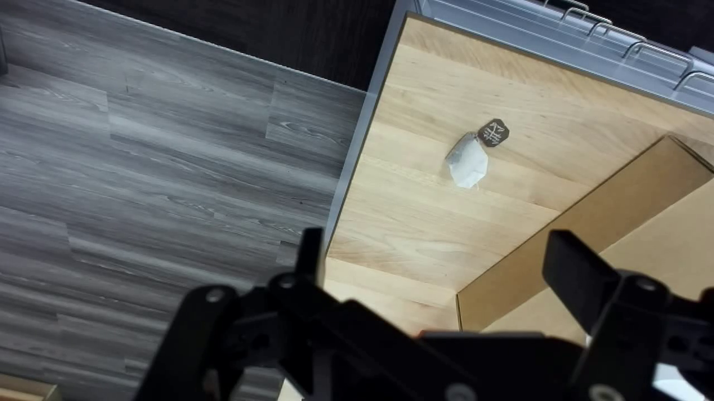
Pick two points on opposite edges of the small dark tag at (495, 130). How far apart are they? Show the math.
Physical span ≈ 2.9 cm
Edge pixels: (482, 141), (504, 124)
Span in pixels = √((504 − 482)² + (141 − 124)²) = 28 px
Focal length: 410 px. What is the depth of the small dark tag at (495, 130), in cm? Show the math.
Distance = focal length × physical span / span in pixels = 410 × 2.9 / 28 = 42.5 cm
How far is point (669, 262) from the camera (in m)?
0.416
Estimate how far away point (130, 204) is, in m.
1.646
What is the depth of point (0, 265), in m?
1.904
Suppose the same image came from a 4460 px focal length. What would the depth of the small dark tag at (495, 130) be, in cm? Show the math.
Distance = focal length × physical span / span in pixels = 4460 × 2.9 / 28 = 461.9 cm
